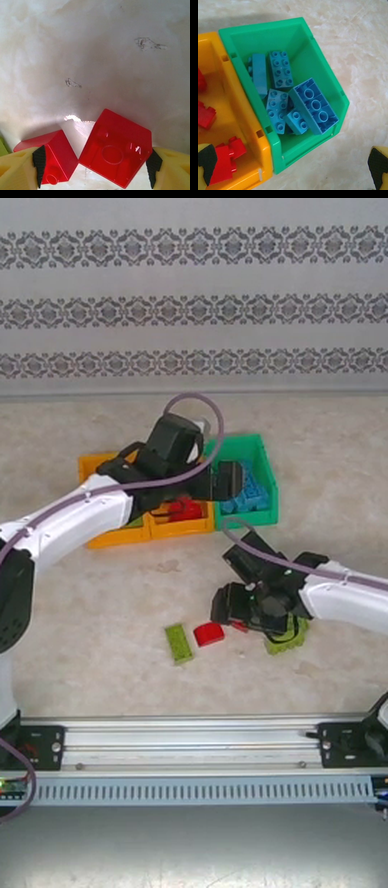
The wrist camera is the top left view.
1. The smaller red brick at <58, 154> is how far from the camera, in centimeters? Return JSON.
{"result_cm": 11.0}
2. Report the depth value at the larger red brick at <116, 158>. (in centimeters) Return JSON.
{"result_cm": 8.8}
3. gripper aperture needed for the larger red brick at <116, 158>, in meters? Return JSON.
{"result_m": 0.032}
